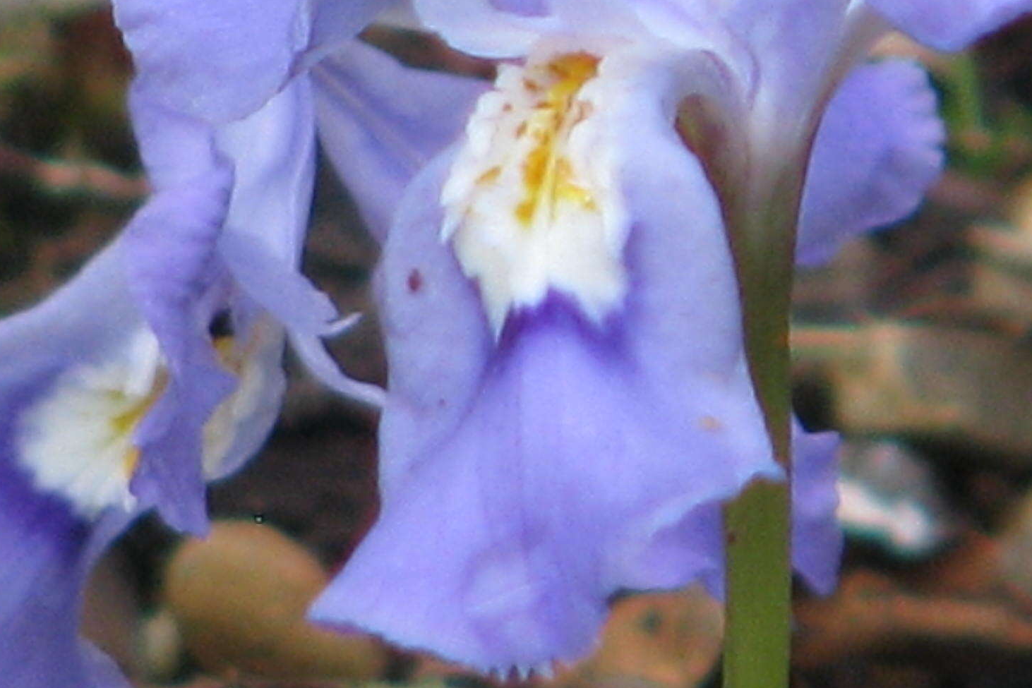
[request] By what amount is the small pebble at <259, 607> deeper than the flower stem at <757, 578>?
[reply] around 0.078 meters
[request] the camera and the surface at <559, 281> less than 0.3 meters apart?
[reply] yep
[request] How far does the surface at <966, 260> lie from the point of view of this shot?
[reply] around 0.266 meters
